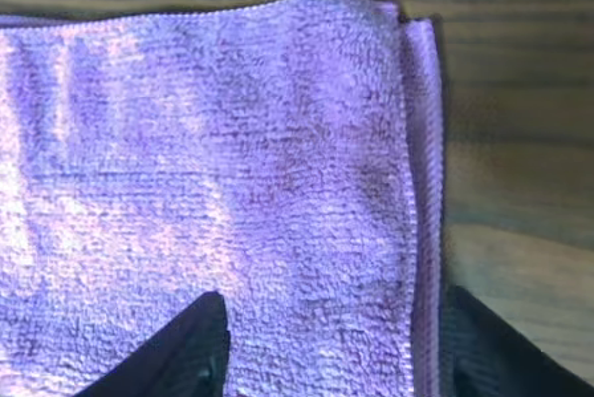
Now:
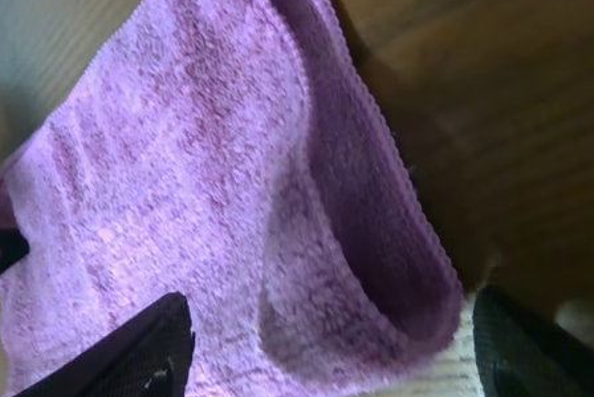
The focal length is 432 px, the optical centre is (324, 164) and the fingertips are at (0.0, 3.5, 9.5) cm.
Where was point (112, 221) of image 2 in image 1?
[88, 197]
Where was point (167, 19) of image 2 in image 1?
[279, 77]
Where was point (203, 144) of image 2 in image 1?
[264, 209]
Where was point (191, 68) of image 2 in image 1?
[288, 144]
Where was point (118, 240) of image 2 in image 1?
[88, 218]
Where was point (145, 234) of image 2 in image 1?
[131, 230]
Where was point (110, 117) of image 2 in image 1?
[134, 97]
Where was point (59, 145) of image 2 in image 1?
[26, 73]
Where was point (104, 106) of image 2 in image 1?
[130, 82]
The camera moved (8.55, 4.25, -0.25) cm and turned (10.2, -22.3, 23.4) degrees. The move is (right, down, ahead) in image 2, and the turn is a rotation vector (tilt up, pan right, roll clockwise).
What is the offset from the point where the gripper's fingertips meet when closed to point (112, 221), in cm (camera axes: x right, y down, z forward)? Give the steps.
In image 1: (88, 197)
Lens distortion: small
Without the rotation = (88, 197) rotated by (-10.2, 22.3, -23.4) degrees = (311, 320)
Disparity in x = 311 - 112 = 199 px
Pixels from centre = 311 - 324 = -13 px
Depth = (focal length × move right - pixels from centre × move ahead) / disparity = (432 × 8.55 - (-13) × (-0.25)) / 199 = (3693.6 - 3.25) / 199 = 3690.35 / 199 = 18.5 cm
Right of the camera = (x - centre x) × depth / focal length = (112 - 324) × 18.5 / 432 = -9.1 cm
Down from the camera = (y - centre y) × depth / focal length = (221 - 164) × 18.5 / 432 = 2.4 cm
Offset = (right, down, depth) - fingertips = (-9.1, 2.4, 18.5) - (0.0, 3.5, 9.5) = (-9.1, -1.1, 9.0) cm
Would the fingertips close on that exact spot? no
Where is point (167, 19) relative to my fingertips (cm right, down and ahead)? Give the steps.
In image 1: (279, 77)
Lens distortion: small
Without the rotation = (279, 77) rotated by (-10.2, 22.3, -23.4) degrees = (430, 143)
Disparity in x = 430 - 167 = 263 px
Pixels from centre = 430 - 324 = 106 px
Depth = (focal length × move right - pixels from centre × move ahead) / disparity = (432 × 8.55 - 106 × (-0.25)) / 263 = (3693.6 - (-26.5)) / 263 = 3720.1 / 263 = 14.1 cm
Right of the camera = (x - centre x) × depth / focal length = (167 - 324) × 14.1 / 432 = -5.1 cm
Down from the camera = (y - centre y) × depth / focal length = (19 - 164) × 14.1 / 432 = -4.7 cm
Offset = (right, down, depth) - fingertips = (-5.1, -4.7, 14.1) - (0.0, 3.5, 9.5) = (-5.1, -8.2, 4.6) cm
Would the fingertips close on that exact spot? no
